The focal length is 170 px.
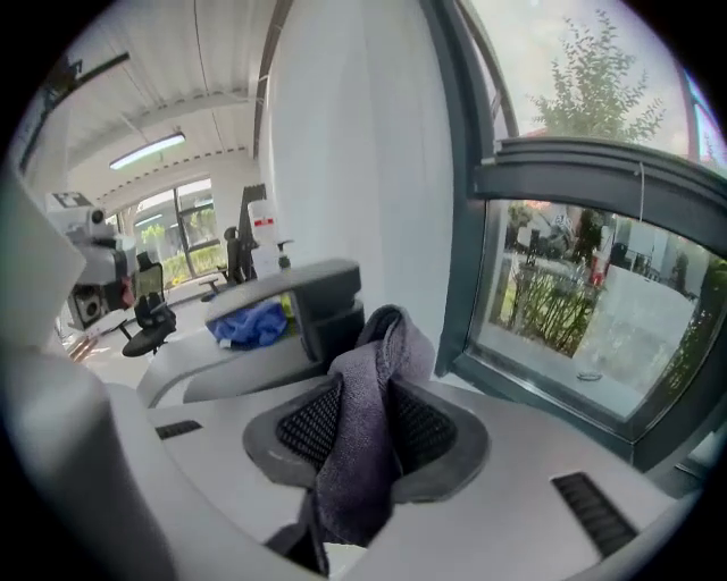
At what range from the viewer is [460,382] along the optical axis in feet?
1.716

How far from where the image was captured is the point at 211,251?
2.854 m

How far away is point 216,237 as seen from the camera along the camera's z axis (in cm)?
284.9

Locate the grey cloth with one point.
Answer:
[361, 455]

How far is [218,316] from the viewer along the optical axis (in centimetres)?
6.8

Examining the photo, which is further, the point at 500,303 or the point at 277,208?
the point at 277,208

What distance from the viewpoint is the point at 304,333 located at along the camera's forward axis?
104 millimetres

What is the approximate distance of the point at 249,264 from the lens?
1924mm

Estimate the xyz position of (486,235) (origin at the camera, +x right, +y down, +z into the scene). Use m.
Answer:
(0.346, -0.166, 0.424)

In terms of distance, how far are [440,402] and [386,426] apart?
0.046m

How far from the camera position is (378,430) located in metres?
0.088

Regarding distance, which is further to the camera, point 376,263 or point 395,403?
point 376,263

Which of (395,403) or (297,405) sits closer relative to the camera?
(297,405)

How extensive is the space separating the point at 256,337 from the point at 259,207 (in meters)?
1.651

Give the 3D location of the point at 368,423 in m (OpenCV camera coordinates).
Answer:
(0.001, 0.078, 0.087)

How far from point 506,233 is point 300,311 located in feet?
1.936

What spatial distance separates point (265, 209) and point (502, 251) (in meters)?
1.877

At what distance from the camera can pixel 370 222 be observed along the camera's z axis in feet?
0.948
